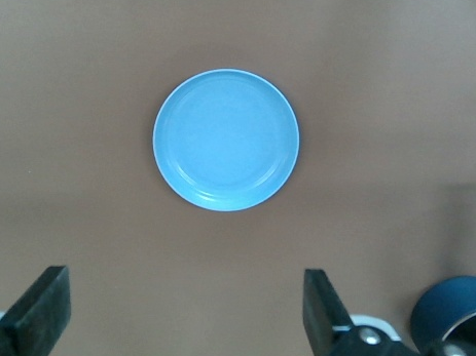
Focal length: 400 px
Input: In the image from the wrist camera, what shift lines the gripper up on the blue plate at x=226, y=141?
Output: right: 0.029 m / up: 0.004 m
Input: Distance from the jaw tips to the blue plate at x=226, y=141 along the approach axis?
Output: about 0.395 m
